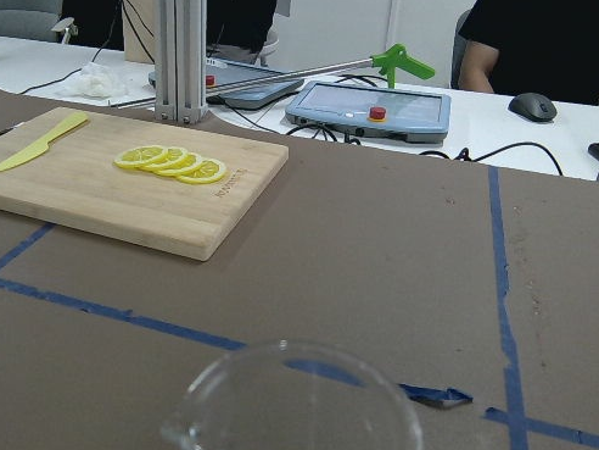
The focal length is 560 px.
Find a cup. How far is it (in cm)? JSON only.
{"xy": [284, 410], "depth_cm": 32.8}
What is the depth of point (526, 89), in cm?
155.3
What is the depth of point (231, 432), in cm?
31.7
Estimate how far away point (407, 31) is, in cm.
244.9
